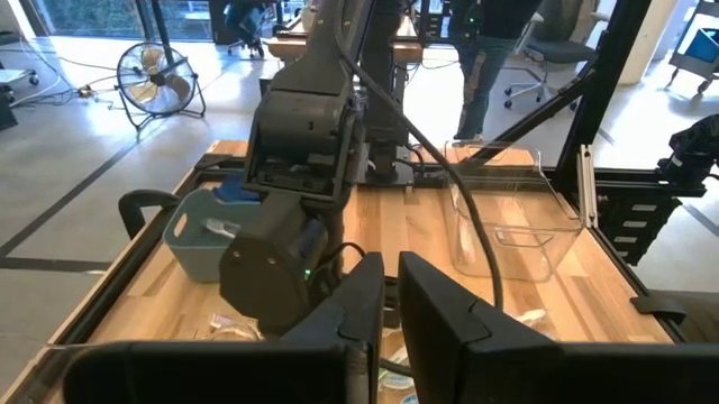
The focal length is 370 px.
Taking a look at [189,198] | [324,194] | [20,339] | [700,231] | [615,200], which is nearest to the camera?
[324,194]

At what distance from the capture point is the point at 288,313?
24.8cm

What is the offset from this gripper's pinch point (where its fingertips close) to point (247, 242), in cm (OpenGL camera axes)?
(-8.1, -0.4, -11.5)

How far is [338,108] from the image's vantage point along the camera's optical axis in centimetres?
25.8

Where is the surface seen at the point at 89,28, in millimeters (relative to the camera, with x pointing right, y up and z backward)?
(-3192, 2073, -4212)

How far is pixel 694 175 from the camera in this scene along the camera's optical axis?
2.281ft

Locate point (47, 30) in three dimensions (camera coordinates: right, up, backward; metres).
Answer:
(-3.706, 2.062, -4.251)

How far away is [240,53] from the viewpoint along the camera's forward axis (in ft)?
14.67

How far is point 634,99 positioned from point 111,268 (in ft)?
14.82

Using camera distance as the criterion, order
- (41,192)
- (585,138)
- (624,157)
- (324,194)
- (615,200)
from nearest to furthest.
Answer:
(324,194) → (585,138) → (615,200) → (41,192) → (624,157)

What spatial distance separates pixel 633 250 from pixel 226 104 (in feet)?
11.17

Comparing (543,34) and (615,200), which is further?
(543,34)

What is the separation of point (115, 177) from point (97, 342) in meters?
2.35

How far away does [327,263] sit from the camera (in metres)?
0.31

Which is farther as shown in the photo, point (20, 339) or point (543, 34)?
point (543, 34)

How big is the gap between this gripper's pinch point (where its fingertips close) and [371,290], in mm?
33

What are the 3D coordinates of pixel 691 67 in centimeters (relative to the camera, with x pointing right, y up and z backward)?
(324.3, 135.4, -354.3)

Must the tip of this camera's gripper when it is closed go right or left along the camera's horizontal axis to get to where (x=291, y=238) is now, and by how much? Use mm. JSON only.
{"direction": "left", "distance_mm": 56}

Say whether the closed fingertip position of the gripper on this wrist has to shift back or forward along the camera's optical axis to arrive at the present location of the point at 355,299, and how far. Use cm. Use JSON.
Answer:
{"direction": "back", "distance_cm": 3.7}

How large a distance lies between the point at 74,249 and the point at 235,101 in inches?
82.27

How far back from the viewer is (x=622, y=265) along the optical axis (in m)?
0.56

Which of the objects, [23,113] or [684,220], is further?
[23,113]

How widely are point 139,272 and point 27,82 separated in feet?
14.96

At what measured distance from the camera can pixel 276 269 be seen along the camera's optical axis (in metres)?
0.23

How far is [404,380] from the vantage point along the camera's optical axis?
1.291 feet

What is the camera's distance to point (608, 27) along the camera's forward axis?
21.78 inches

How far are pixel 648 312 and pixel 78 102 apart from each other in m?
4.42
